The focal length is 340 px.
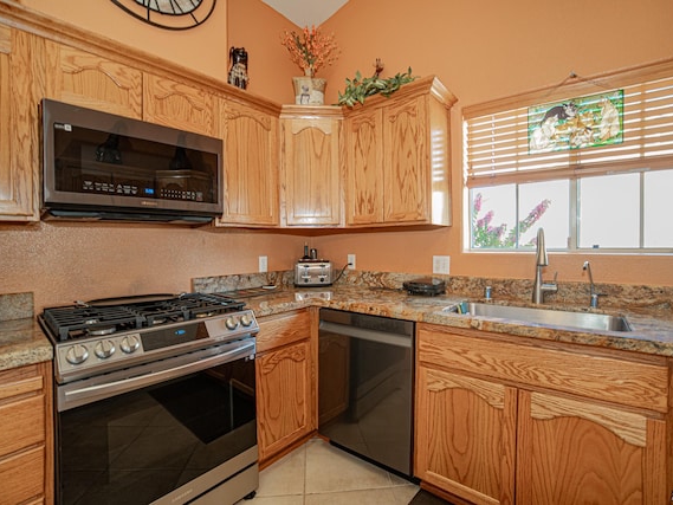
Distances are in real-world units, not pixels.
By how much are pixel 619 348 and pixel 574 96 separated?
1442 millimetres

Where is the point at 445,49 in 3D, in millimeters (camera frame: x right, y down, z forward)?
(744, -1388, 2318)

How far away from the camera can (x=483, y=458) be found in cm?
154

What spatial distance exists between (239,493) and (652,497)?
5.53ft

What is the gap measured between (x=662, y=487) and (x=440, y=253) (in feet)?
4.90

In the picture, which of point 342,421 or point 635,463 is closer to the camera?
point 635,463

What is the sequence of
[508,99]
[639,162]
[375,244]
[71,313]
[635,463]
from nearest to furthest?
[635,463], [71,313], [639,162], [508,99], [375,244]

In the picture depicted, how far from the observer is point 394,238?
2.58 meters

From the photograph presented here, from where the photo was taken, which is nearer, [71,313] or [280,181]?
[71,313]

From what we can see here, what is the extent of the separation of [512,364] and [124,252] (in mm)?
2061

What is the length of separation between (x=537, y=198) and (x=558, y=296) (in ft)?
2.01

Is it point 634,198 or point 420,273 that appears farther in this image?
point 420,273

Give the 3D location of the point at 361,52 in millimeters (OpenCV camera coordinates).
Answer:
(201, -1612, 2743)

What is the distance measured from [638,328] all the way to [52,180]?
8.05ft

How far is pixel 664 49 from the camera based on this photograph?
1.66 m

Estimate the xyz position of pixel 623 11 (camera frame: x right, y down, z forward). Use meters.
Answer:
(1.48, -1.24, 1.74)

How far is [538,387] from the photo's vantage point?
1.39 meters

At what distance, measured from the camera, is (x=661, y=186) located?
175cm

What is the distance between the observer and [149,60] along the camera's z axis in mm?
1713

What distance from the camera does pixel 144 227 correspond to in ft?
6.60

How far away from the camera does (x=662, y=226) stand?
1748mm

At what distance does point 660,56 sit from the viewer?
1.67 metres

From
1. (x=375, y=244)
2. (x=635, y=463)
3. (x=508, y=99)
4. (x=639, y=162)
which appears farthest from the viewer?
(x=375, y=244)
